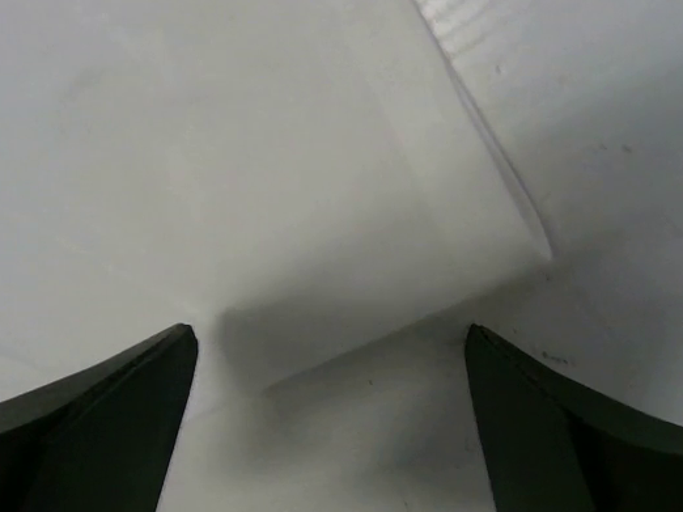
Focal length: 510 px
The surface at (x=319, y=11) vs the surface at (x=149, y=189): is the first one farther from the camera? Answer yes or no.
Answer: no
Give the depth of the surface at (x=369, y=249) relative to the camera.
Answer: It's roughly 145 mm from the lens.
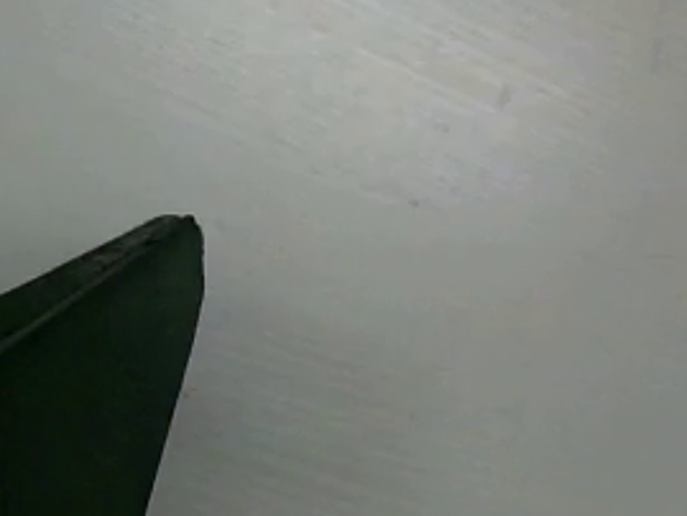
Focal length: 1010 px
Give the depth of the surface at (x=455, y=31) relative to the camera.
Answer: It's roughly 353 mm from the lens.
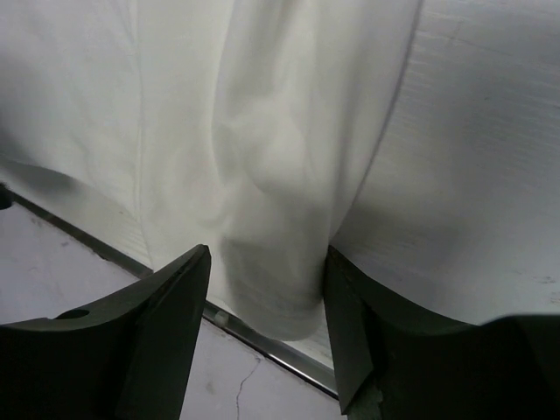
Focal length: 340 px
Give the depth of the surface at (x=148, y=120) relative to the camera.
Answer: It's roughly 151 mm from the lens.
